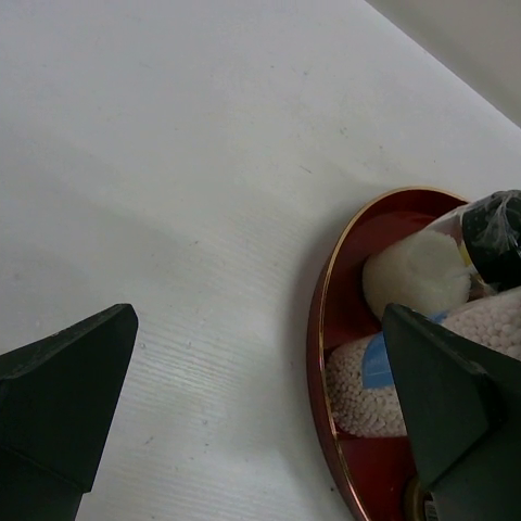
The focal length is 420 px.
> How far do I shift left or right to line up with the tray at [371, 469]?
Right: 6.6 cm.
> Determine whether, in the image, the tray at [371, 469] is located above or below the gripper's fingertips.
Below.
